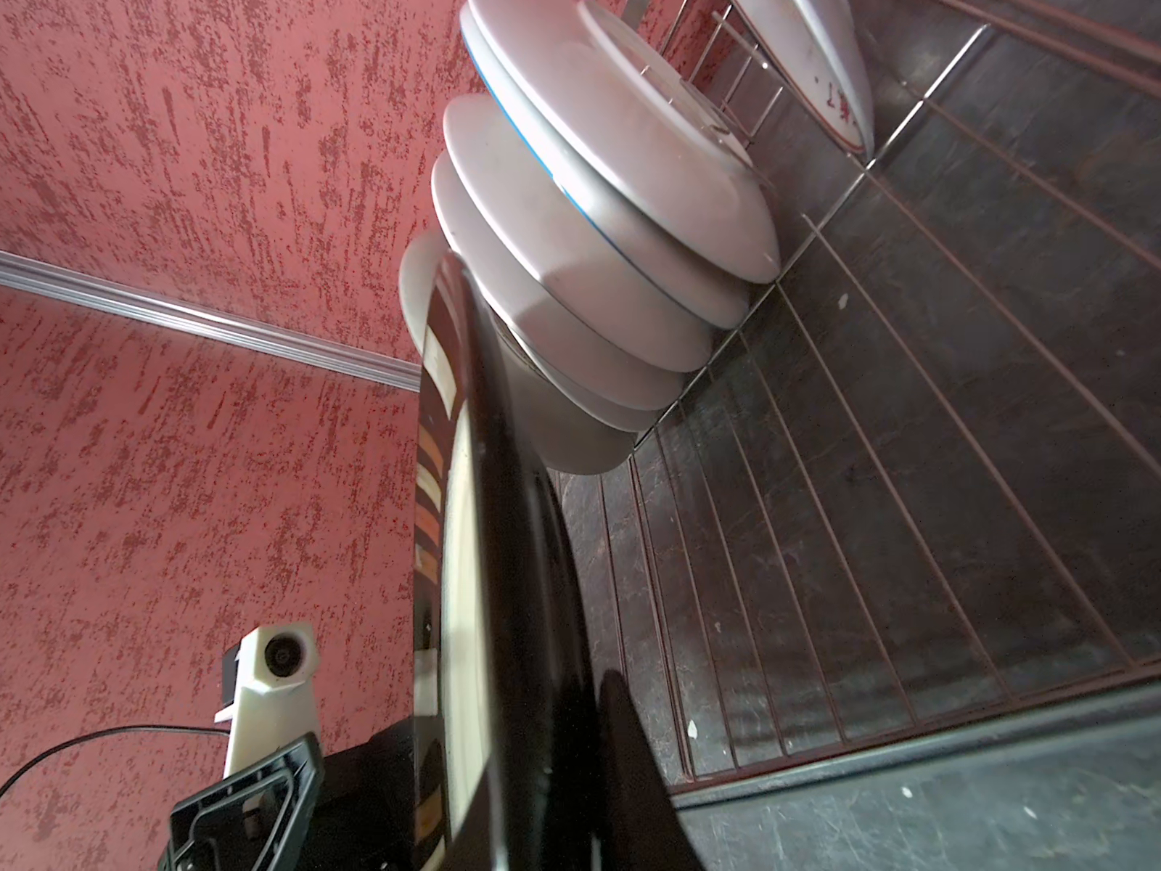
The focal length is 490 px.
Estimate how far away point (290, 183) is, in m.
0.574
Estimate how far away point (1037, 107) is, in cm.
18.7
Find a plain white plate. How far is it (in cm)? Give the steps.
Location: (679, 270)
Opposite edges: (472, 59), (738, 322)
Size in the image = sqrt((738 - 472)^2 + (322 - 59)^2) = 374 px
Physical size ≈ 15.6 cm
Distance from the camera = focal length * physical size / size in the image = 490 * 15.6 / 374 = 20.4 cm
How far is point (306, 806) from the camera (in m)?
0.174
